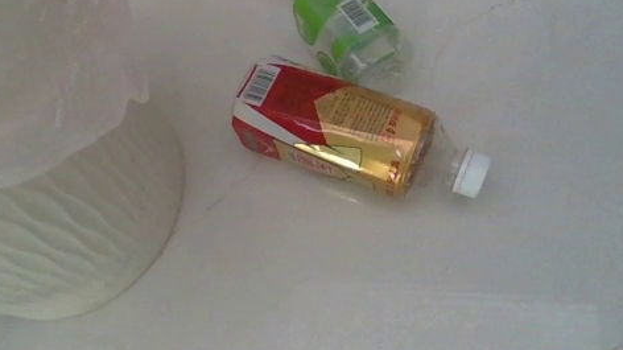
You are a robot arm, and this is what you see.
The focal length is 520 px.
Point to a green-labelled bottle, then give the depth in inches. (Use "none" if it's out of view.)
(341, 16), 15.6 inches
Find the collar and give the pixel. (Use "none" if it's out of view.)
none
